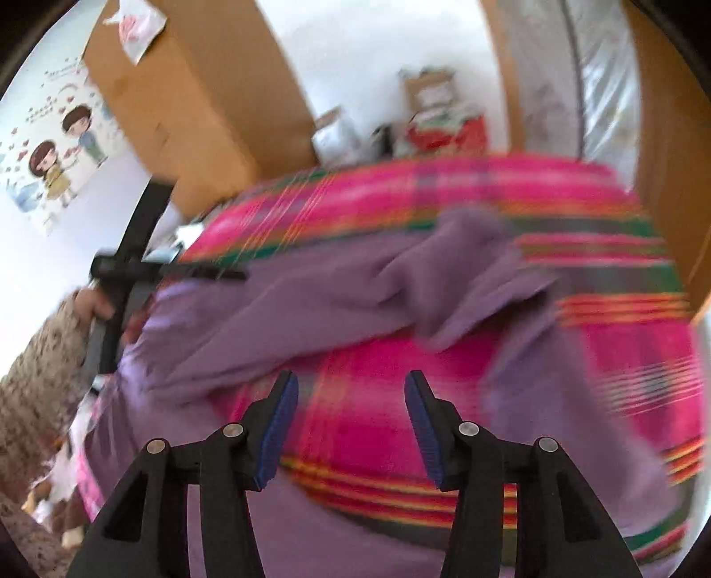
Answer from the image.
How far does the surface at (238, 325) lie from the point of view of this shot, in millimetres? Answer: approximately 216 millimetres
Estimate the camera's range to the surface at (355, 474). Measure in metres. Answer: approximately 0.152 metres
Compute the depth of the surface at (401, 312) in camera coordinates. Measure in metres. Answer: approximately 0.203 metres
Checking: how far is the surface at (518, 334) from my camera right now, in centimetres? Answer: approximately 16.0 centimetres
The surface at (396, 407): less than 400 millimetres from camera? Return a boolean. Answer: true
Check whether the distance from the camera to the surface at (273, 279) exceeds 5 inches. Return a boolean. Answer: true
